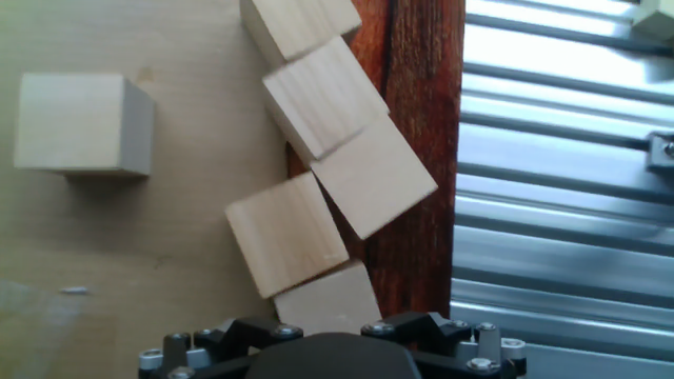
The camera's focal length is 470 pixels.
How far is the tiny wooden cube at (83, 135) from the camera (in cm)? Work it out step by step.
Actual span ≈ 5.9 cm
Opposite edges: (82, 173), (85, 75)
Apparent span = sqrt((85 - 82)^2 + (173 - 75)^2) = 98 px
Depth = focal length * actual span / apparent span = 470 * 5.9 / 98 = 28.3 cm
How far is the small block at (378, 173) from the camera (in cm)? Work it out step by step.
Actual span ≈ 5.9 cm
Opposite edges: (336, 203), (412, 150)
Apparent span = sqrt((412 - 336)^2 + (203 - 150)^2) = 93 px
Depth = focal length * actual span / apparent span = 470 * 5.9 / 93 = 29.8 cm
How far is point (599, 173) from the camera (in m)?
0.372
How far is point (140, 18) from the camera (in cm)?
35.1
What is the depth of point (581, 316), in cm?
36.2
